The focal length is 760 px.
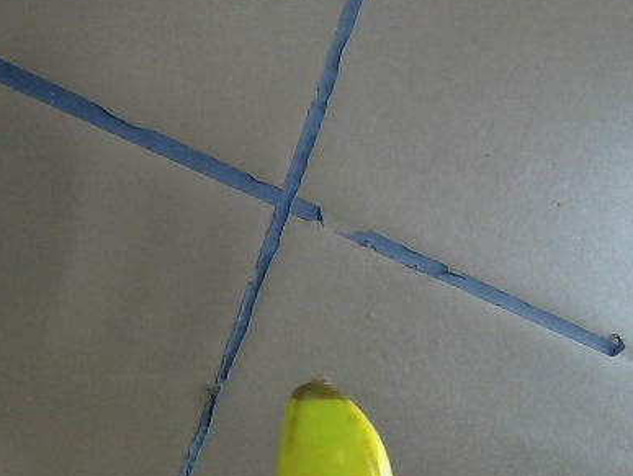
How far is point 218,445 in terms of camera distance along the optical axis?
0.40 meters

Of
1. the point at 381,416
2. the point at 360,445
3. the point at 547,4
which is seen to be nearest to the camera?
the point at 360,445

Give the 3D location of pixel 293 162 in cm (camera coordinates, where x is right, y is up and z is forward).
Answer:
(-1.3, 4.1, 41.6)

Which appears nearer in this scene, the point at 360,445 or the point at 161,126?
the point at 360,445

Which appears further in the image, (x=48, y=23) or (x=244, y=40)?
(x=244, y=40)

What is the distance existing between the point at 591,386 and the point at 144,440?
13.47 inches

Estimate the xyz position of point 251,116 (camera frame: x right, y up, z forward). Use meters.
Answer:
(-0.034, 0.063, 0.400)

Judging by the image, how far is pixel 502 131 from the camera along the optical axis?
499mm

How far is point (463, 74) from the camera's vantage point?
1.565 ft

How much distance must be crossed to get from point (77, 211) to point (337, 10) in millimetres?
182

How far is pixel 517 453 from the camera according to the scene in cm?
53.2

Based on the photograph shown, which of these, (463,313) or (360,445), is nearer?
(360,445)

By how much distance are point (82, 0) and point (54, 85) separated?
4.2 centimetres

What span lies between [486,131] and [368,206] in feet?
0.33

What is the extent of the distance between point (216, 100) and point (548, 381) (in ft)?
1.03

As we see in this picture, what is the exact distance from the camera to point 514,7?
49.6 cm

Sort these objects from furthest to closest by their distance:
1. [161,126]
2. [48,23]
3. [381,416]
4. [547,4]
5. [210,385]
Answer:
[547,4] > [381,416] > [210,385] > [161,126] > [48,23]

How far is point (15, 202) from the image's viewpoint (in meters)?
0.34

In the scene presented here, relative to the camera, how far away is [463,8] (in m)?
0.47

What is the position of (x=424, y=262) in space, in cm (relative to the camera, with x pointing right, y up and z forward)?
(6.5, -1.5, 47.2)

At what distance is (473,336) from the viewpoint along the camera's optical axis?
500mm

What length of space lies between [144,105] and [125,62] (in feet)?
0.07

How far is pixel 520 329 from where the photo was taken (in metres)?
0.52
